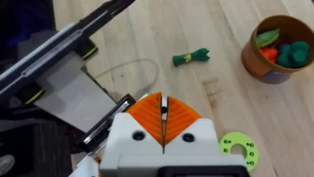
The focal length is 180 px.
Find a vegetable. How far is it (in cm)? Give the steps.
Pixel: (191, 57)
Edges: (172, 60), (207, 54)
Apparent size = √((207 − 172)² + (60 − 54)²) = 36 px
Actual size ≈ 9.4 cm
Distance = focal length × actual size ÷ apparent size = 180 × 9.4 ÷ 36 = 47.0 cm
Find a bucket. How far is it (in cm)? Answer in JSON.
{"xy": [274, 46], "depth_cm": 45.8}
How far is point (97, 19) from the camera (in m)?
0.167
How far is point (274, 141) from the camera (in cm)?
42.8
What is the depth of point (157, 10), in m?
0.547
